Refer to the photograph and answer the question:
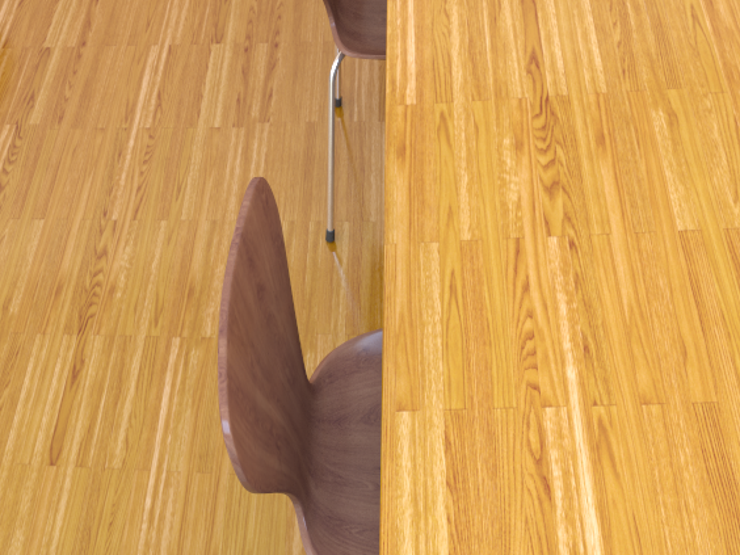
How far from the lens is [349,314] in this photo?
6.86 ft

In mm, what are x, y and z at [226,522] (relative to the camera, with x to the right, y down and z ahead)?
(-225, 385, 1807)

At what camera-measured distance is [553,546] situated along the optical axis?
1.06m

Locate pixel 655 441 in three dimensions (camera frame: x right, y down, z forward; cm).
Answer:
(27, 16, 113)

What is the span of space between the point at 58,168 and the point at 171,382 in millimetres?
673

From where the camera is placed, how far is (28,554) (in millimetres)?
1792

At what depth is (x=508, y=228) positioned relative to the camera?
4.42 ft

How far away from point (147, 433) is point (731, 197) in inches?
41.0

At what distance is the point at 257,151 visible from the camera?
2.42m

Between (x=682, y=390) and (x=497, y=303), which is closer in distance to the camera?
(x=682, y=390)

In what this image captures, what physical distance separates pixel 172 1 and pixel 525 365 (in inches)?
75.3

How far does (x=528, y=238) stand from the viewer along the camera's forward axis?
4.38 ft

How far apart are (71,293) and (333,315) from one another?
0.51 meters

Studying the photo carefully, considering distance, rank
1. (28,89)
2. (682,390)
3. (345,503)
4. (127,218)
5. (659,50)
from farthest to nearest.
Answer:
(28,89) > (127,218) > (659,50) > (345,503) > (682,390)

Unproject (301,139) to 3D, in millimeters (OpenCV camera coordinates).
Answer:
(-145, -288, 2438)

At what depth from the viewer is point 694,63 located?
153 centimetres

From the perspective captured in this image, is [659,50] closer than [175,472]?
Yes

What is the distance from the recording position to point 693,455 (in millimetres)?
1119

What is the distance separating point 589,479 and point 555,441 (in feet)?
0.17

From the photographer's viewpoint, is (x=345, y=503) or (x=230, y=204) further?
(x=230, y=204)

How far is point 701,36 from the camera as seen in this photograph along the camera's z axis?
1567 mm

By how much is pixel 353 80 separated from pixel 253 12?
0.38 metres

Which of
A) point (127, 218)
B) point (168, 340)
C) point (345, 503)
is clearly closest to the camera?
point (345, 503)
